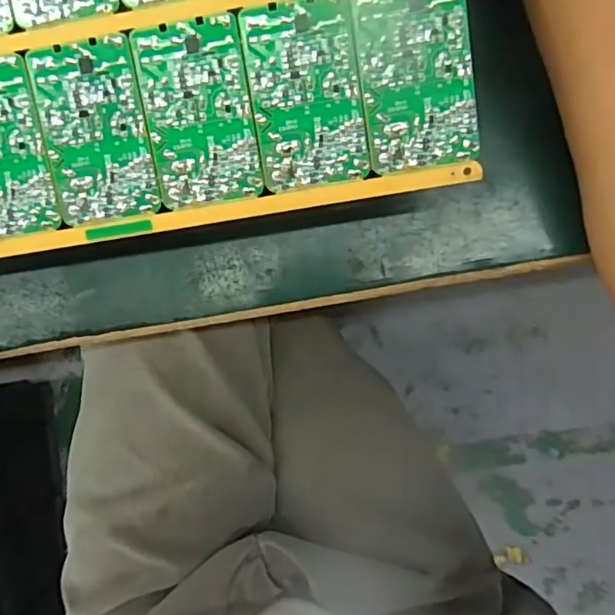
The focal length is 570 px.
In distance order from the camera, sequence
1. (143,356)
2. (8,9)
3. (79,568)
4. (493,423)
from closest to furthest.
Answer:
(8,9) < (143,356) < (79,568) < (493,423)

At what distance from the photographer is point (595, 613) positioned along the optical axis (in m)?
1.071

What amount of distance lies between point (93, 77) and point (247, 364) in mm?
263

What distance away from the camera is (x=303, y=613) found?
39.9cm

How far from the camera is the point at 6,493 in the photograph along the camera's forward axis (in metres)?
0.847

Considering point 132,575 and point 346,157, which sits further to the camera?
point 132,575

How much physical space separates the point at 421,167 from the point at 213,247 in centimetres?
10.3

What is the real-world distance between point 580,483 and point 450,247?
921 mm

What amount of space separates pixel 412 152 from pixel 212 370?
0.774 feet

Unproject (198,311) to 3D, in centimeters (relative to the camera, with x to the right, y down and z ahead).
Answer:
(-5.1, 0.0, 26.1)

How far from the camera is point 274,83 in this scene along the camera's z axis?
187 mm

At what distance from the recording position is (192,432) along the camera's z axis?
393 mm

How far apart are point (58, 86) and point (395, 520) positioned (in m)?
0.334

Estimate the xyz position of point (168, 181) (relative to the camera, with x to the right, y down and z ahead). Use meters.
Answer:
(-0.050, -0.045, 0.196)

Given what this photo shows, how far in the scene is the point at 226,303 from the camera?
26.1 centimetres

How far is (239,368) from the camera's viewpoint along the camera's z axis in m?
0.410

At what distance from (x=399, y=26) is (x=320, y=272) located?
0.111m

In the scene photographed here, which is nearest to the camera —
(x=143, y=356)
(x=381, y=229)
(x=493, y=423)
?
(x=381, y=229)

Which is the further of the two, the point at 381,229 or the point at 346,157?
the point at 381,229

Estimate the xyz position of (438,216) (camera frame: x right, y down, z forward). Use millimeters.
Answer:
(57, -43, 260)

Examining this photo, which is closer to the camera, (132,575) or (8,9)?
(8,9)

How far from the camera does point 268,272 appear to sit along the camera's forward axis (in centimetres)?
26.0

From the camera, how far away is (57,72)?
0.597 ft
